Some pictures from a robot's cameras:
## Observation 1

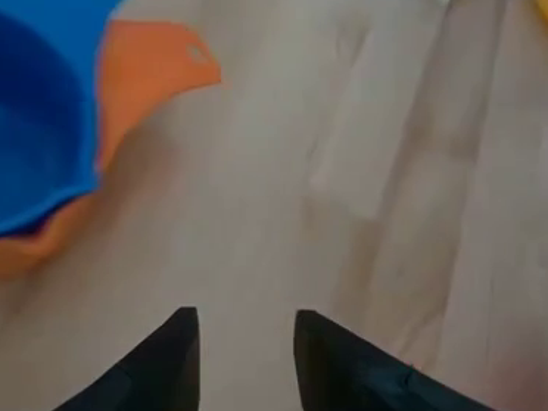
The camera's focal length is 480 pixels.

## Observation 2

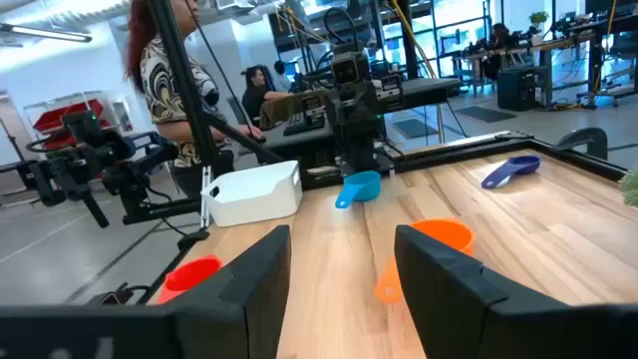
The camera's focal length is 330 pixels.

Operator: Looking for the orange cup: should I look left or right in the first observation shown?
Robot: left
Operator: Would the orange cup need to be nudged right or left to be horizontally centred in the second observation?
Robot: left
